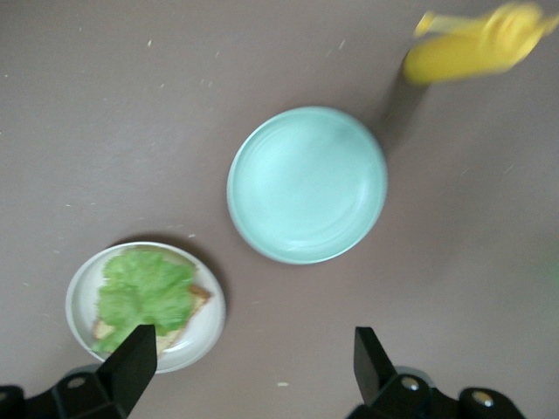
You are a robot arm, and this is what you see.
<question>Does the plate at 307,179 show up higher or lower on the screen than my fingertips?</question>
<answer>higher</answer>
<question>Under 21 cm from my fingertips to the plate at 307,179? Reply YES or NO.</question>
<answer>NO</answer>
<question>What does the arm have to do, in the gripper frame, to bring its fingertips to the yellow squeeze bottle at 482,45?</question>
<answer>right 18.9 cm / up 18.9 cm / forward 15.2 cm</answer>
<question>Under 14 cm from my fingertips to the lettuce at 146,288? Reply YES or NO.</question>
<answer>NO</answer>
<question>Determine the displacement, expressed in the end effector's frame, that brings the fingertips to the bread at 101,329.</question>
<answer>left 23.0 cm / down 13.4 cm / forward 27.8 cm</answer>
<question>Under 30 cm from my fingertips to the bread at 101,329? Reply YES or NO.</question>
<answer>NO</answer>
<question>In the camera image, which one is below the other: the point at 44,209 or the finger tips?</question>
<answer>the finger tips</answer>
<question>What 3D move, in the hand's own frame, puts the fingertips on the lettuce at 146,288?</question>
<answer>left 16.6 cm / down 7.5 cm / forward 27.6 cm</answer>
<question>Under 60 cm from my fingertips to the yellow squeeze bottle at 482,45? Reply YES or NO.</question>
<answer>YES</answer>
